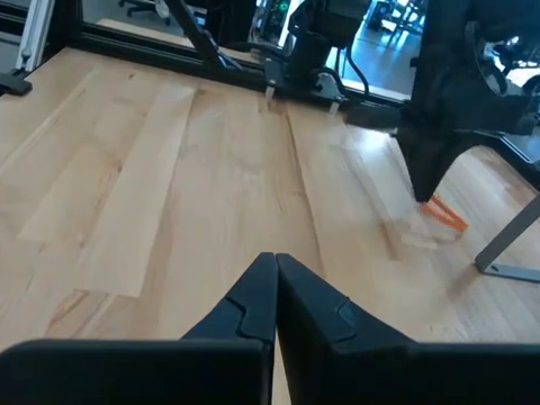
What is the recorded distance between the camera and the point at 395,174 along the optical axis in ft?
1.578

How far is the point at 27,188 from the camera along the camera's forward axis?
27.8 cm

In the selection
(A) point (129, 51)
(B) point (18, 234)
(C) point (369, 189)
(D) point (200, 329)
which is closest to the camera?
(D) point (200, 329)

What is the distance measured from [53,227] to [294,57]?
43.9 cm

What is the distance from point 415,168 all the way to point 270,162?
0.503ft

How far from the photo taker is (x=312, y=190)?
1.293 ft

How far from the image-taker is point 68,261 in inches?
9.36

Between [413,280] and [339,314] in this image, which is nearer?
[339,314]

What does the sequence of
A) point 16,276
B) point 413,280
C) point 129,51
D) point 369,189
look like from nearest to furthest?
point 16,276 < point 413,280 < point 369,189 < point 129,51

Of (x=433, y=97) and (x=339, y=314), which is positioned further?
(x=433, y=97)

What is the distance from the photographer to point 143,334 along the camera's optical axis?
0.215m

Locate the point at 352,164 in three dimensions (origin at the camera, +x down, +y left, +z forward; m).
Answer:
(-0.047, -0.103, 0.468)

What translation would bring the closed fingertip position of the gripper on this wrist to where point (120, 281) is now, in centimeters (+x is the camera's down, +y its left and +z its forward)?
(3.4, 10.4, 12.9)

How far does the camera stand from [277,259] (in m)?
0.099

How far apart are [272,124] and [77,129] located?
0.245 metres

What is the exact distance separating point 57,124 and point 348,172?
327 millimetres

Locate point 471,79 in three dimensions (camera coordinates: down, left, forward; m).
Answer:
(-0.106, -0.173, 0.324)

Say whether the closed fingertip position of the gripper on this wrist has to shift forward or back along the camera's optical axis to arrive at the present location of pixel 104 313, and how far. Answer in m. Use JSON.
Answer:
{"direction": "forward", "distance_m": 0.108}

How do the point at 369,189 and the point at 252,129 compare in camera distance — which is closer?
the point at 369,189

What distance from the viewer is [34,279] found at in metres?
0.220

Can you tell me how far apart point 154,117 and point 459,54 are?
318 mm

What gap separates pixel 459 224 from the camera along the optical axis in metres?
0.426

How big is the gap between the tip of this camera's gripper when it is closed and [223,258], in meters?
0.178

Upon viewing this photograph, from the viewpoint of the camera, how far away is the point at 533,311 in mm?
341

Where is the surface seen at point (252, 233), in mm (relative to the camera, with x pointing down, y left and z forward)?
(27, 16, 314)

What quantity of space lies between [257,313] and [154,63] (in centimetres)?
55.5

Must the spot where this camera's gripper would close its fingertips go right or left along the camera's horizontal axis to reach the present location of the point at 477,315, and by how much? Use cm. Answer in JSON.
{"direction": "right", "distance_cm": 17.1}
